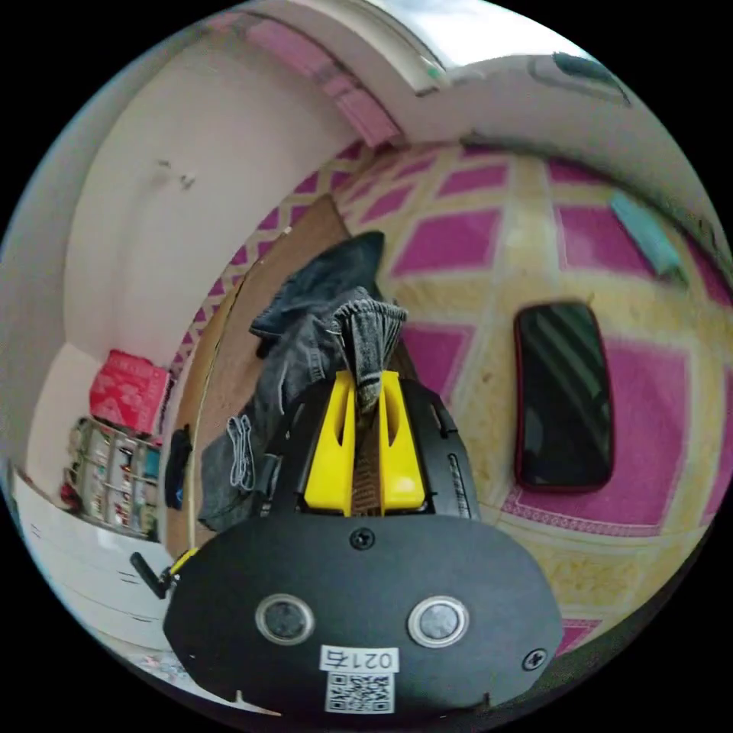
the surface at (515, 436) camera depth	21.2 cm
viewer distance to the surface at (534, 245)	27.4 cm
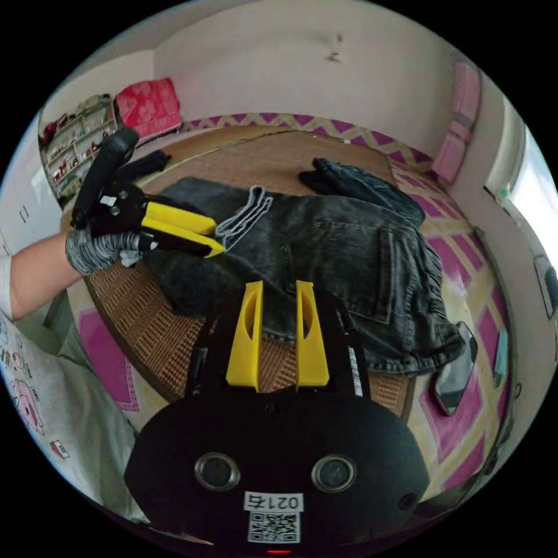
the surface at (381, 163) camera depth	93.8 cm
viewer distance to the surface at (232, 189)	44.8 cm
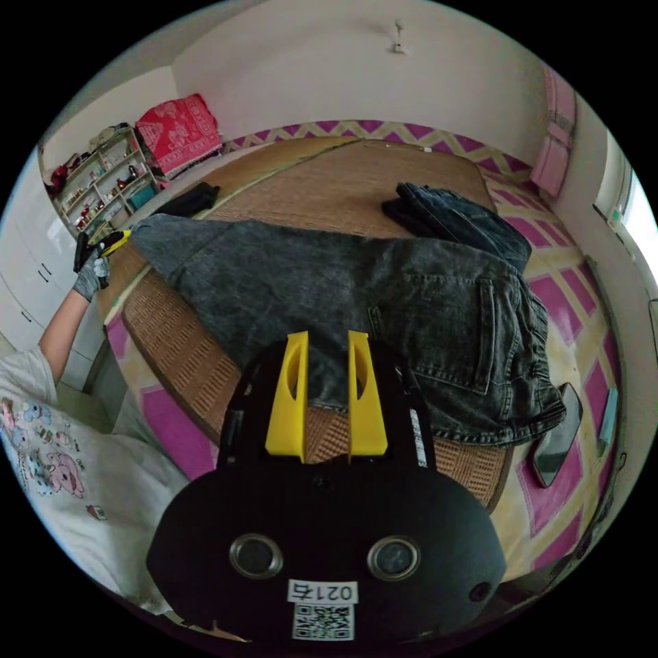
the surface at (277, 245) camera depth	46.4 cm
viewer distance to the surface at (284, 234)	48.1 cm
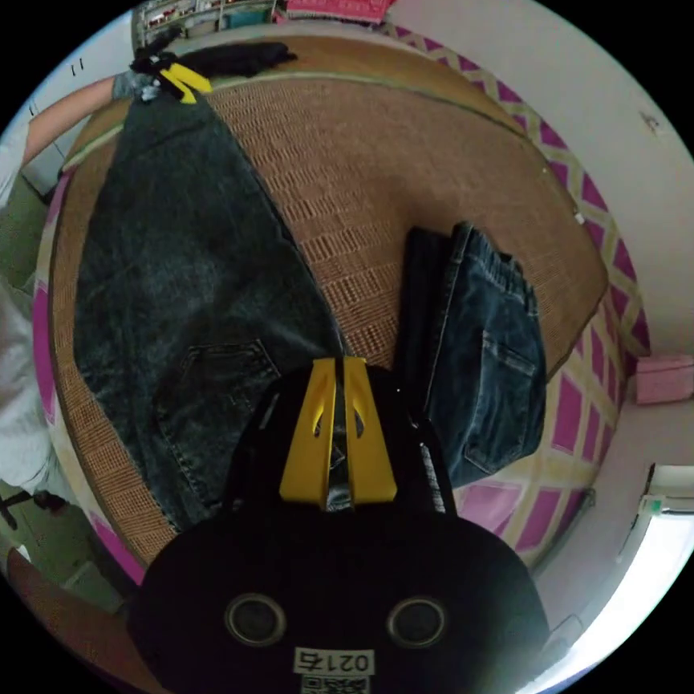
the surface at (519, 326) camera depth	33.7 cm
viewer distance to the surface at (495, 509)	35.9 cm
